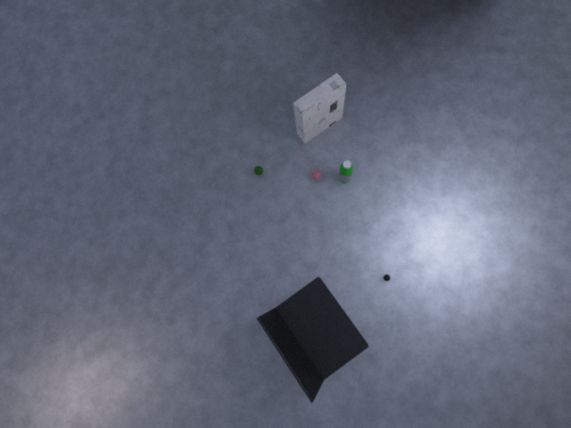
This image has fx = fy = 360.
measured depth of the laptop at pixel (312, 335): 1.44 m.
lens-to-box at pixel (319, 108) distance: 1.42 m.
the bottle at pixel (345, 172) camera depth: 1.45 m.
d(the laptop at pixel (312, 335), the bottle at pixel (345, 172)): 0.66 m.
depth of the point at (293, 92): 1.69 m.
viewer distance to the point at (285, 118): 1.67 m.
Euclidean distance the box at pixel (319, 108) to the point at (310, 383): 1.02 m.
